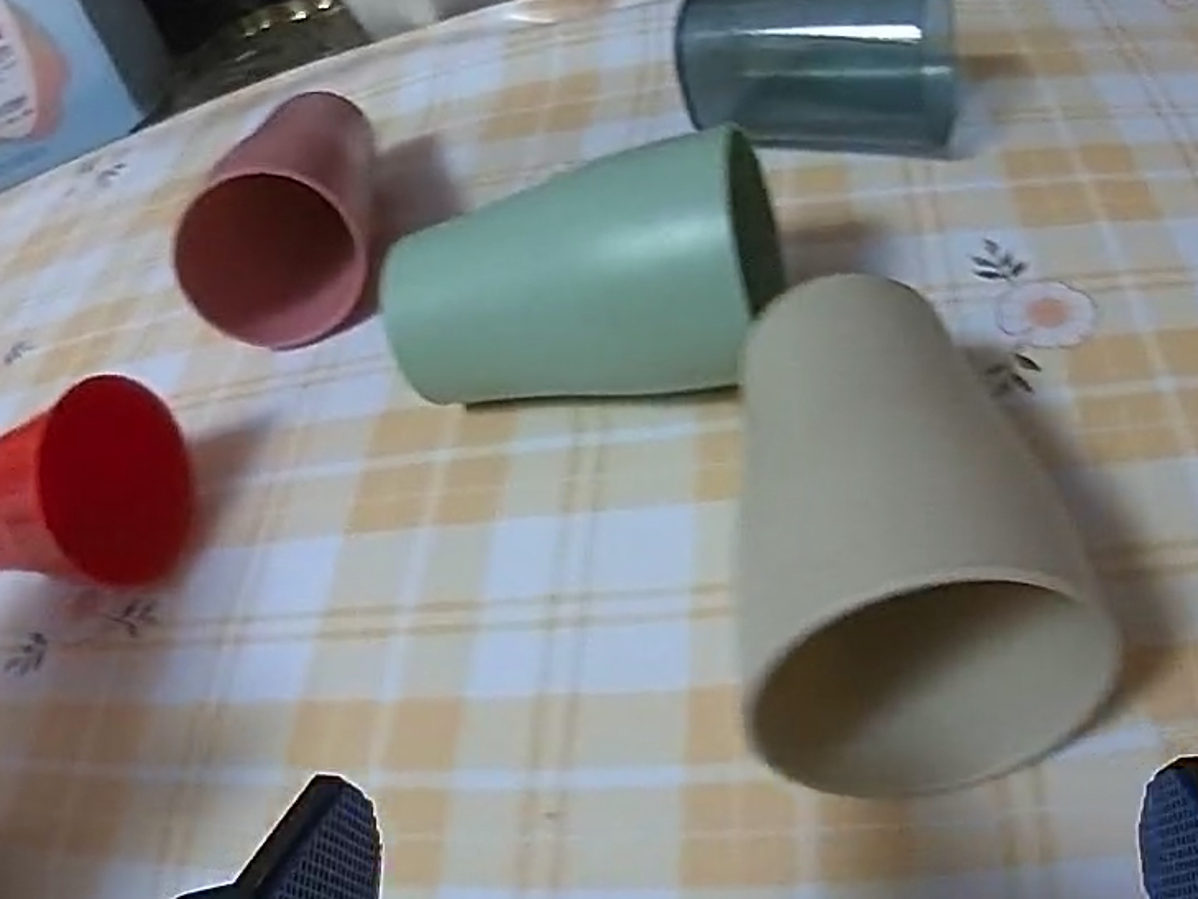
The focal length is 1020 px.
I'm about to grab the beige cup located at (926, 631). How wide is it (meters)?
My estimate is 0.065 m.
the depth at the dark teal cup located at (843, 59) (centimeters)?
Close to 32.2 cm.
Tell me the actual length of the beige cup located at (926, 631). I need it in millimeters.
Approximately 114 mm.
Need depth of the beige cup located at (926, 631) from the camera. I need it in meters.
About 0.225 m from the camera.
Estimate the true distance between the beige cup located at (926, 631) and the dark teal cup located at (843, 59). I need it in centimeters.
It comes to 20.6 cm.
